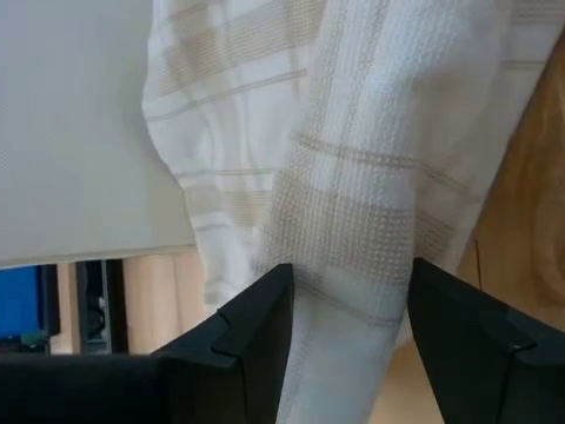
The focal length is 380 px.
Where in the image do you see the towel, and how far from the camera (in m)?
[380, 153], 0.088 m

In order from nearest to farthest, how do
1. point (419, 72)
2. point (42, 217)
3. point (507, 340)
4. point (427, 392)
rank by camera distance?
point (507, 340), point (419, 72), point (427, 392), point (42, 217)

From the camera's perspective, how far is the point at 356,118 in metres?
0.092

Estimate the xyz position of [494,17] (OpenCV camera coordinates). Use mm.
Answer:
(50, -46, 85)

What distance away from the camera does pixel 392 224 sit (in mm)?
91

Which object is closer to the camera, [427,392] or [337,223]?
[337,223]

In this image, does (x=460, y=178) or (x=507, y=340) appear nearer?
(x=507, y=340)

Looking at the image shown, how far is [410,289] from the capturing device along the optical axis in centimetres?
9.6

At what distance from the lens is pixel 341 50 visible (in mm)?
96

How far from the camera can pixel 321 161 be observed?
0.326ft

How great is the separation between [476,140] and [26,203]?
8.31 inches

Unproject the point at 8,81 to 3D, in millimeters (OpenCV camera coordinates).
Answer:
(-140, -67, 207)

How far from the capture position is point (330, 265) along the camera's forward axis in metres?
0.100

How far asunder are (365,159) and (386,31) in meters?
0.030

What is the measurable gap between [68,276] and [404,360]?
1653 millimetres

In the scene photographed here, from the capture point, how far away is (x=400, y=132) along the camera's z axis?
0.283 feet

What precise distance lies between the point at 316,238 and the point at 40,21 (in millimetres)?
215

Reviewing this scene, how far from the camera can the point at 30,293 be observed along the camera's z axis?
5.998 ft
